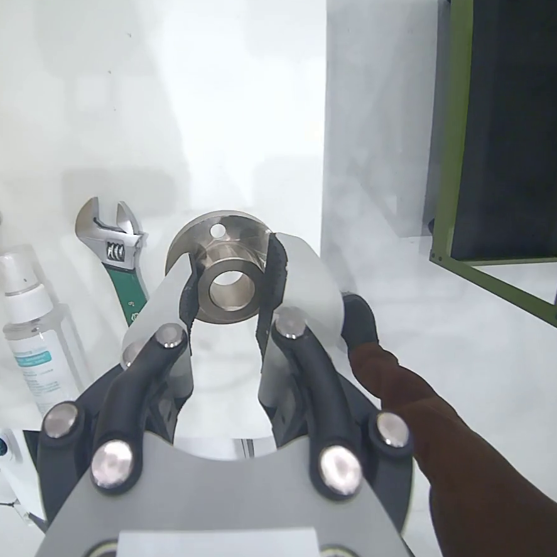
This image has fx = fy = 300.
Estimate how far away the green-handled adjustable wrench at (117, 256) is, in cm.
20.6
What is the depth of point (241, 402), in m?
0.23
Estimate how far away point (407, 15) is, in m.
0.64
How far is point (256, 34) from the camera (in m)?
0.16
